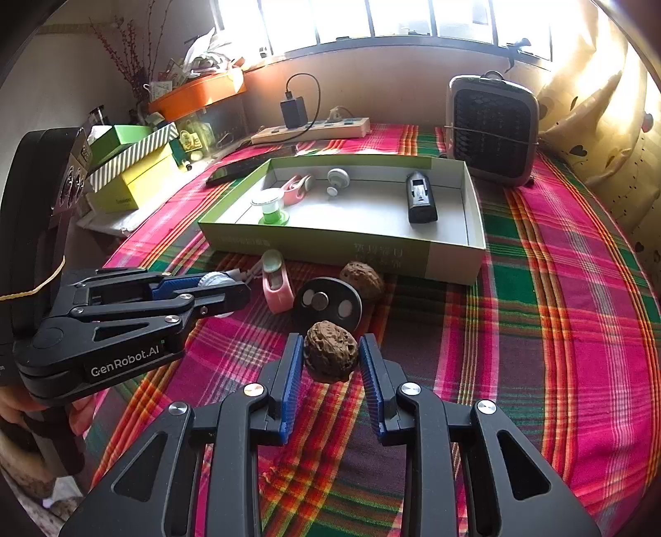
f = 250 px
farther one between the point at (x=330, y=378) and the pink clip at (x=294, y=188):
the pink clip at (x=294, y=188)
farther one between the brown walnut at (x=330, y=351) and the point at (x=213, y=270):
the point at (x=213, y=270)
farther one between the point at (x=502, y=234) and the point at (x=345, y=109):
the point at (x=345, y=109)
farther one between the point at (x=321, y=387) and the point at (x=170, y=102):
the point at (x=170, y=102)
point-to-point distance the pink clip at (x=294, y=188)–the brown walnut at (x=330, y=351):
8.2 inches
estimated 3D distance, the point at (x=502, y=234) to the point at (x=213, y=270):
10.7 inches
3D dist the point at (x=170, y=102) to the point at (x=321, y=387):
28.1 inches
